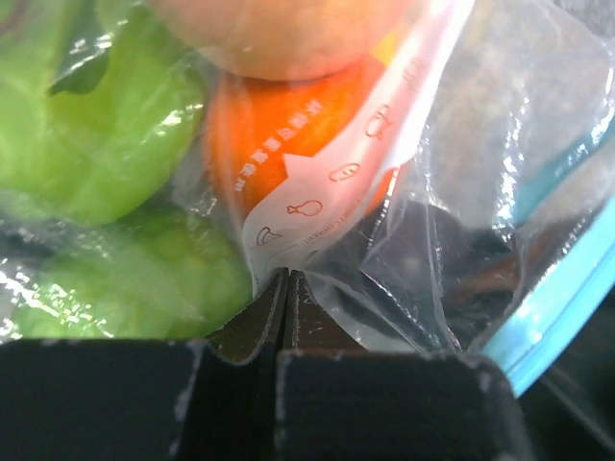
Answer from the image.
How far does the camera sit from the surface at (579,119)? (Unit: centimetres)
28.6 cm
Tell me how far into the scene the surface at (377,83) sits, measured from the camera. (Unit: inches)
5.1 in
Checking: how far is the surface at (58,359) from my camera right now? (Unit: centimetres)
3.3 cm
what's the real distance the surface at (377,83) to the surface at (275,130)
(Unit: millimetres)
38 mm
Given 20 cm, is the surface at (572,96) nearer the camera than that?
no
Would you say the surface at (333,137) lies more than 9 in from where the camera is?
no
